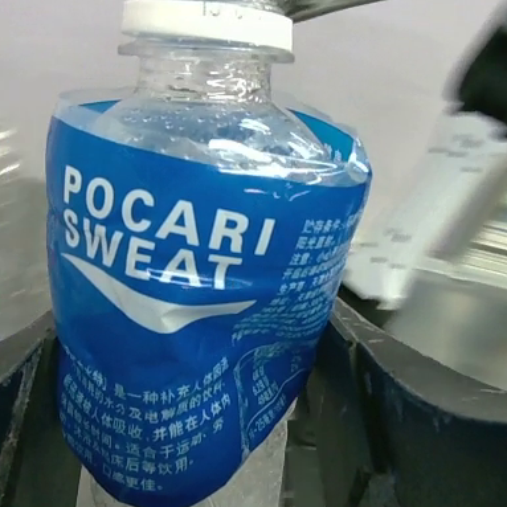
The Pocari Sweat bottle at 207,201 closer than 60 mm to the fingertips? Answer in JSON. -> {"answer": false}
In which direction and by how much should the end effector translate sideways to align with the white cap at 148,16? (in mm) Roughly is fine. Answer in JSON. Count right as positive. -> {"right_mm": -7}
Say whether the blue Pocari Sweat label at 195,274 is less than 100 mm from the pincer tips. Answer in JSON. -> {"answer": true}
